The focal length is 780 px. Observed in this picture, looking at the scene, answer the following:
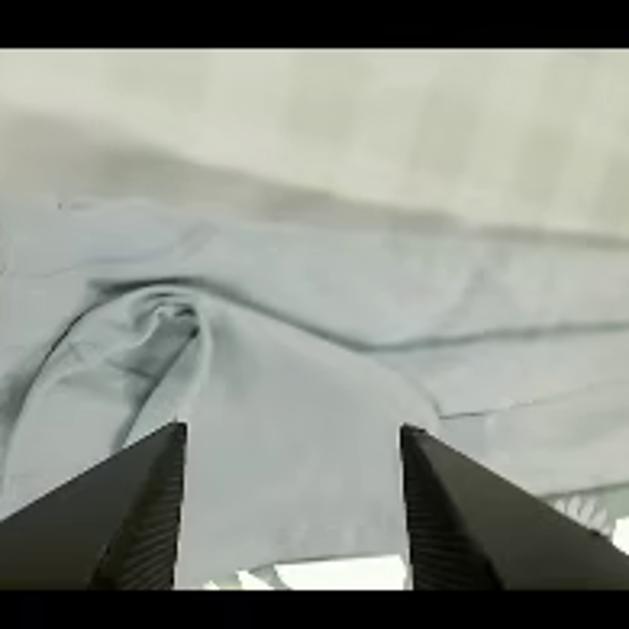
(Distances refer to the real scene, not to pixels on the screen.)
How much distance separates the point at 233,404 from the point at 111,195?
123 millimetres

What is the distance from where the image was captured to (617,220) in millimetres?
503

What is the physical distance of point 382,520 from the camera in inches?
17.69

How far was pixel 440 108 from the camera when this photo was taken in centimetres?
39.3

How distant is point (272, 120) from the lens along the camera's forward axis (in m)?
0.343

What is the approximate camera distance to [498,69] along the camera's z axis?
15.92 inches

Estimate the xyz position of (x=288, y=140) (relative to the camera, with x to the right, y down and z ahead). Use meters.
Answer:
(-0.012, -0.079, 0.352)

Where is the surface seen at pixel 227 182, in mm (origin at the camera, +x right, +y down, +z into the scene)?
(-38, -58, 342)

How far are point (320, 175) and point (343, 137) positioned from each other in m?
0.021

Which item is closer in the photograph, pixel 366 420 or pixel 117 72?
pixel 117 72

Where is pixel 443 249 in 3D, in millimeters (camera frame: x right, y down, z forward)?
(71, -35, 428)

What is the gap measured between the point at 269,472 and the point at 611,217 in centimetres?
27.5

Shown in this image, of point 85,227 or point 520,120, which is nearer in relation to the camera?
point 85,227

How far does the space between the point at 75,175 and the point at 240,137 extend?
74mm

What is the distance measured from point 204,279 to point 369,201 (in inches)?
3.75

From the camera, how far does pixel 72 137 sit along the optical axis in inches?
11.54

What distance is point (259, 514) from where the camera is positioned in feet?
1.322

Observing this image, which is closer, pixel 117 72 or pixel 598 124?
pixel 117 72

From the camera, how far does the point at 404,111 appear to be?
15.04 inches

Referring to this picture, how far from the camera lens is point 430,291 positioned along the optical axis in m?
0.431

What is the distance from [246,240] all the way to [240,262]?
0.011 metres
